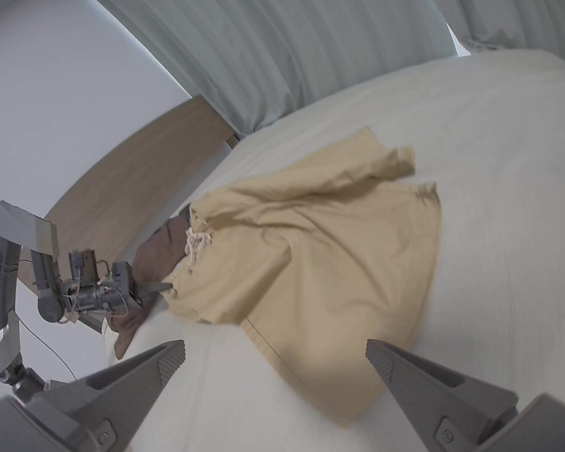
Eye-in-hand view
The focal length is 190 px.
Along the viewing direction, how far away is the surface at 153,333? Roughly is fine. Reply in plain English.
Answer:
The surface at 153,333 has a depth from the camera of 30 cm.
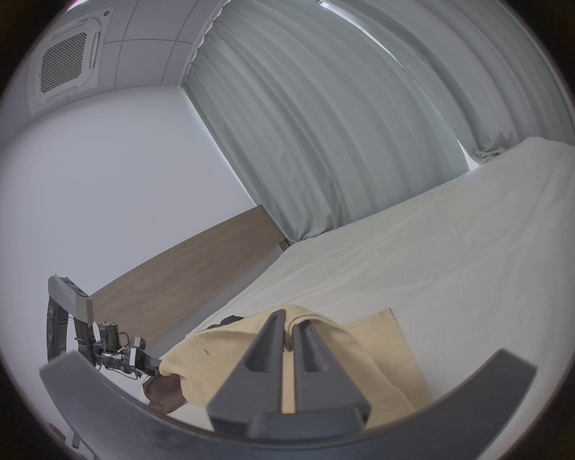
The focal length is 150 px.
Along the viewing direction, how far away is the surface at 243,291? Roughly is fine. Reply in plain English.
Answer:
The surface at 243,291 has a depth from the camera of 90 cm.
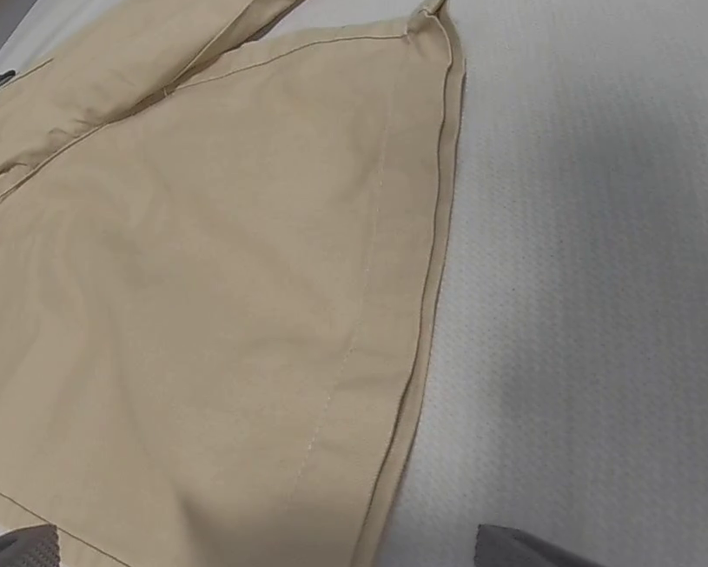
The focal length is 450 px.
Along the viewing direction, how far away is the surface at 577,103? Roughly is fine. Reply in plain English.
Answer:
The surface at 577,103 has a depth from the camera of 14 cm.
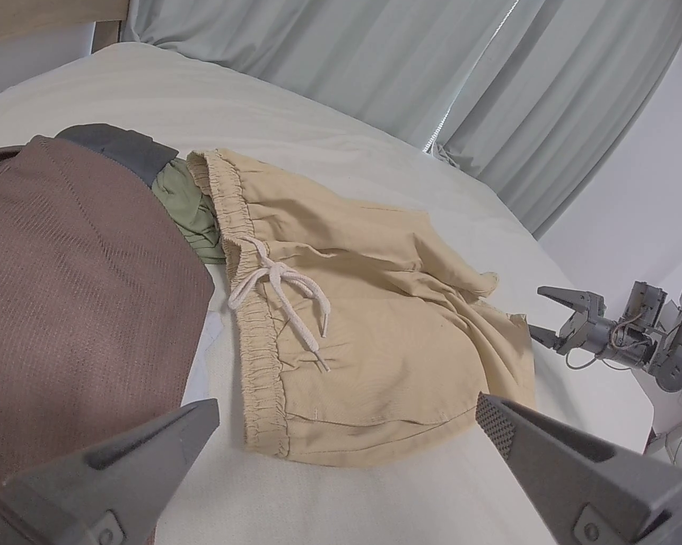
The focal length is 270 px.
Along the viewing direction, how far away is the surface at 232,360? Roughly is fine. Reply in plain English.
Answer:
The surface at 232,360 has a depth from the camera of 20 cm.
